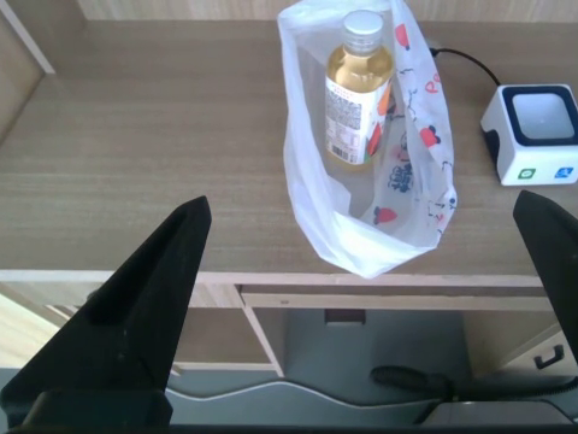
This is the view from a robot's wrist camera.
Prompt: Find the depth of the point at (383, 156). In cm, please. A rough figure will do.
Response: About 50 cm.

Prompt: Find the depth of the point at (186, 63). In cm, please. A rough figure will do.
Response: About 64 cm.

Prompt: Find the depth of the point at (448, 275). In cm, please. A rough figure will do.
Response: About 40 cm.

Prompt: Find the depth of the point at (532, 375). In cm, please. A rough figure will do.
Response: About 88 cm.

